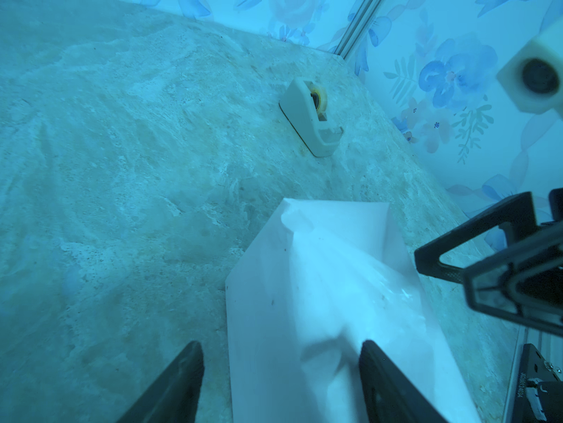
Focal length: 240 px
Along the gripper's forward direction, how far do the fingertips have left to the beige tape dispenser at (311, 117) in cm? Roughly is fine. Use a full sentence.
The beige tape dispenser at (311, 117) lies ahead of the gripper tips, along the gripper axis, by 33 cm.
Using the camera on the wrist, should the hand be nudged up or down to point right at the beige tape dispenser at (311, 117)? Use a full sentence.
In my own camera frame, to point at the beige tape dispenser at (311, 117) I have to go up.
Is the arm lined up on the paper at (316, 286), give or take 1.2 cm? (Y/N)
N
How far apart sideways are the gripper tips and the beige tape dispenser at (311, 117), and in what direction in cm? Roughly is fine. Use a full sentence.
I need to move sideways to line up with the beige tape dispenser at (311, 117), and the move is 5 cm right.
